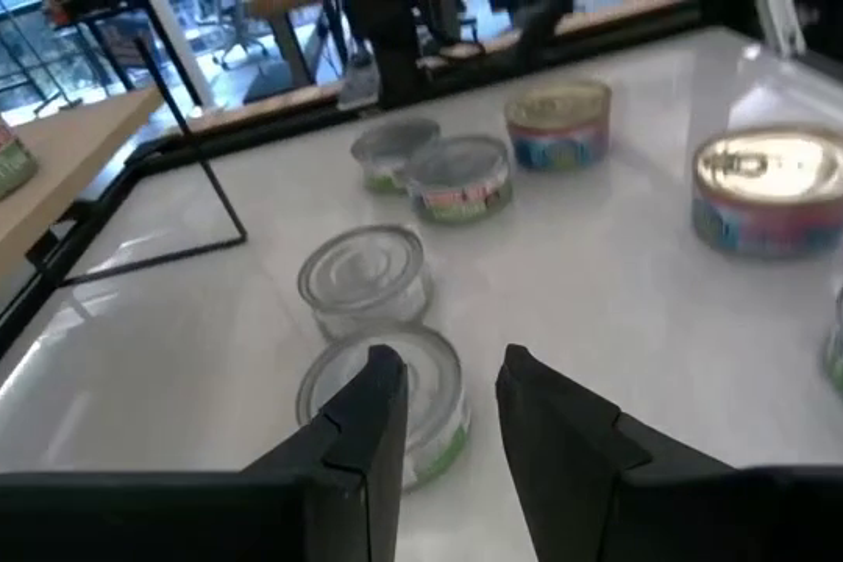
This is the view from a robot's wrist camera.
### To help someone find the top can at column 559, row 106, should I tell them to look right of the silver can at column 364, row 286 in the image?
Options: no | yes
yes

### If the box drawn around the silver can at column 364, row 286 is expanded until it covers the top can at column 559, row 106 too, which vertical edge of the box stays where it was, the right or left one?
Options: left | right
left

